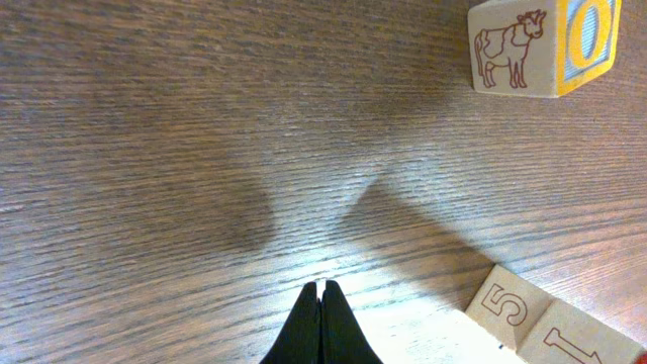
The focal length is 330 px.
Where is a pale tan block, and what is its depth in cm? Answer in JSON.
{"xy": [509, 304], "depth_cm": 15.2}
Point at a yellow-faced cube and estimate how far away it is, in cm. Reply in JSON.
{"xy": [542, 40], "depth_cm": 9.6}
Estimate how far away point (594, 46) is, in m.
0.102
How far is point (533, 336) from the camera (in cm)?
13.8
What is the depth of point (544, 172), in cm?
16.2
